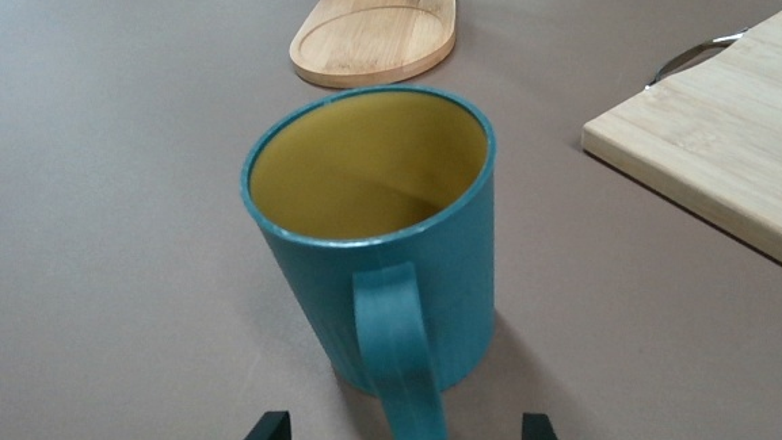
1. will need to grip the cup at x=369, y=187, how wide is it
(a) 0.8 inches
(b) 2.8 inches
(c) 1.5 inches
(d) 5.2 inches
(b)
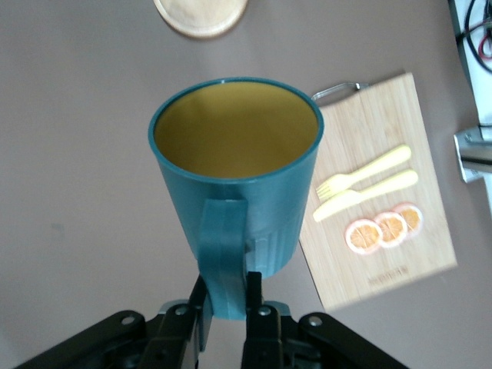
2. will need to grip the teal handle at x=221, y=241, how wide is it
0.7 inches
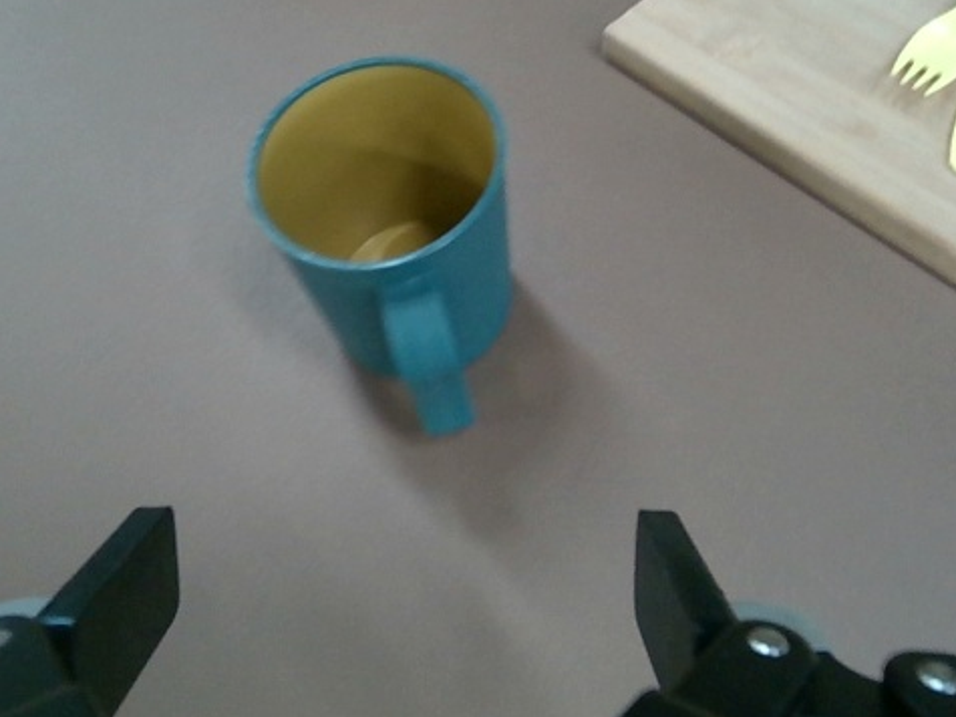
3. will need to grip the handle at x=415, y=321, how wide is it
0.7 inches
